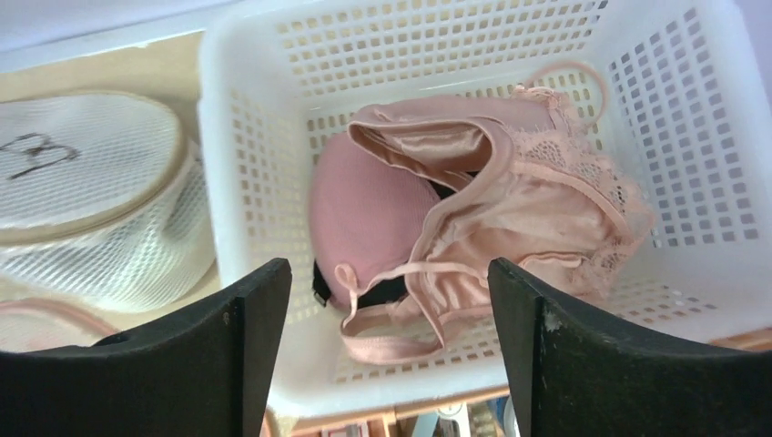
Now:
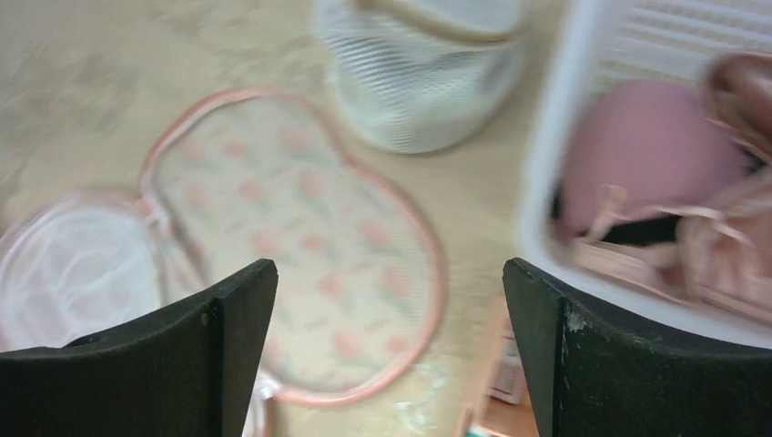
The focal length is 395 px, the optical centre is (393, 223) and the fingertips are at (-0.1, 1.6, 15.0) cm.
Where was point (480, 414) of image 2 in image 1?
out of view
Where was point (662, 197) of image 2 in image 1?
[382, 259]
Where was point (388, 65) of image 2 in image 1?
[63, 263]
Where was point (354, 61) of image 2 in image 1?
[29, 272]
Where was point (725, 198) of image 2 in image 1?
[419, 247]
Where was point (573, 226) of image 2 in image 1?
[342, 301]
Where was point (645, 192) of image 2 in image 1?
[366, 261]
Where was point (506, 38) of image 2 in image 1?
[162, 187]
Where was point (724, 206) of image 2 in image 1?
[424, 253]
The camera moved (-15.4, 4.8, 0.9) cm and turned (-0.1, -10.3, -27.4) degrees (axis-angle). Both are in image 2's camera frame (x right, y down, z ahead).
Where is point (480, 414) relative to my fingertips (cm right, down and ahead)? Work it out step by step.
Same point in image 1: out of view, so can't triangulate
Depth by eye ~ 25.5 cm
Right of the camera = (x - centre x) * depth / focal length = (480 - 393) * 25.5 / 395 = 5.6 cm
Down from the camera = (y - centre y) * depth / focal length = (414 - 223) * 25.5 / 395 = 12.3 cm
Offset = (right, down, depth) - fingertips = (5.6, 12.3, 25.5) - (-0.1, 1.6, 15.0) = (5.7, 10.7, 10.5) cm
Would the fingertips close on that exact spot? no
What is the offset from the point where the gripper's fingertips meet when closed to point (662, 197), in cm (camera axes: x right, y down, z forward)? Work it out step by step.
Same point in image 1: (382, 259)
Lens distortion: small
Corrected for the turn = (382, 259) rotated by (0.1, 10.3, 27.4) degrees = (435, 266)
Parallax in x = 435 - 662 = -227 px
Pixels from centre = 435 - 393 = 42 px
Depth = (focal length * move right - pixels from centre * move ahead) / parallax = (395 * (-15.4) - 42 * 0.9) / (-227) = (-6083 - 37.8) / (-227) = -6120.8 / (-227) = 27.0 cm
Right of the camera ~ 18.7 cm
Down from the camera ~ -1.9 cm
Offset = (right, down, depth) - fingertips = (18.7, -1.9, 27.0) - (-0.1, 1.6, 15.0) = (18.8, -3.5, 12.0) cm
Would the fingertips close on that exact spot? no
